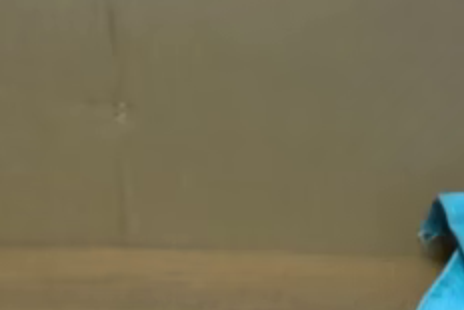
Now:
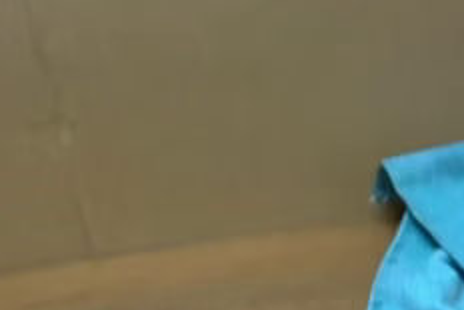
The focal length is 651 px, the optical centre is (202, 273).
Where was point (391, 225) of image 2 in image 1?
[437, 262]
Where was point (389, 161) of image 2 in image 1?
[445, 195]
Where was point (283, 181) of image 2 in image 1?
[332, 200]
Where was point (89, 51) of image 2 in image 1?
[161, 33]
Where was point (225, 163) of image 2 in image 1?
[276, 171]
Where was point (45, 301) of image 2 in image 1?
[69, 278]
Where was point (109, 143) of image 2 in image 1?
[163, 130]
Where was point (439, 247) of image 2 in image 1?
out of view
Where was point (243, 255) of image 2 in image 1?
[279, 267]
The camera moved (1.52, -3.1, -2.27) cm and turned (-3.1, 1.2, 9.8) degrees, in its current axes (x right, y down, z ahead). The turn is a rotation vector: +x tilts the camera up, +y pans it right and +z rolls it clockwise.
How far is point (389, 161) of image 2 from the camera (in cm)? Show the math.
In image 1: (445, 195)
Lens distortion: small
With the camera's turn undone = (445, 195) rotated by (3.1, -1.2, -9.8) degrees = (412, 121)
Parallax in y = 121 - 161 = -40 px
Pixels from centre = 121 - 273 = -152 px
Depth = (focal length * move down - pixels from centre * move ahead) / parallax = (651 * (-3.1) - (-152) * (-2.27)) / (-40) = (-2018.1 - 345.04) / (-40) = -2363.14 / (-40) = 59.1 cm
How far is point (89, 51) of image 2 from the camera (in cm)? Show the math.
In image 1: (161, 33)
Lens distortion: small
With the camera's turn undone = (161, 33) rotated by (3.1, -1.2, -9.8) degrees = (102, 4)
Parallax in y = 4 - 51 = -47 px
Pixels from centre = 4 - 273 = -269 px
Depth = (focal length * move down - pixels from centre * move ahead) / parallax = (651 * (-3.1) - (-269) * (-2.27)) / (-47) = (-2018.1 - 610.63) / (-47) = -2628.73 / (-47) = 55.9 cm
